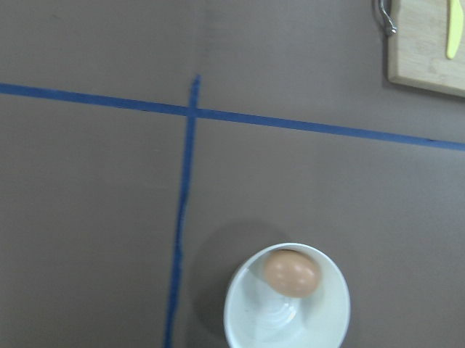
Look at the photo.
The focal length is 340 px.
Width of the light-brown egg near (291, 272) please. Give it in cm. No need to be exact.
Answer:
Looks like 5 centimetres.
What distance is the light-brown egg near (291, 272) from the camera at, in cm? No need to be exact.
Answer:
Roughly 32 centimetres.
